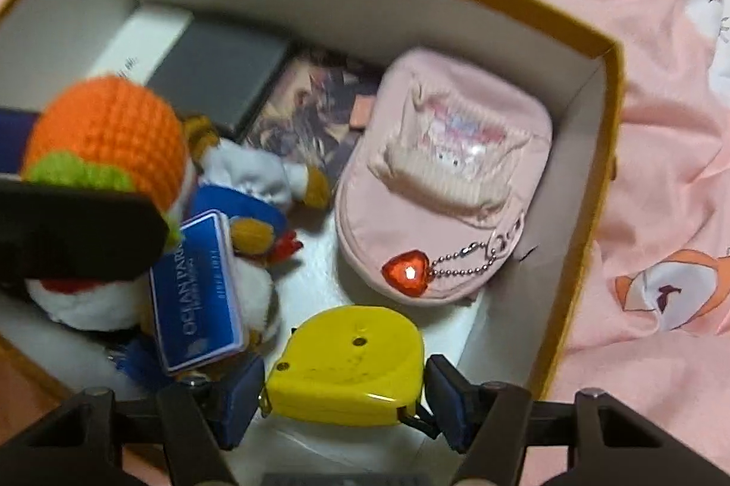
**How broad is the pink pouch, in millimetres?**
84 mm

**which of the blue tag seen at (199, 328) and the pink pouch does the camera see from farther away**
The pink pouch

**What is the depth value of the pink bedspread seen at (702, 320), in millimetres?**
182 mm

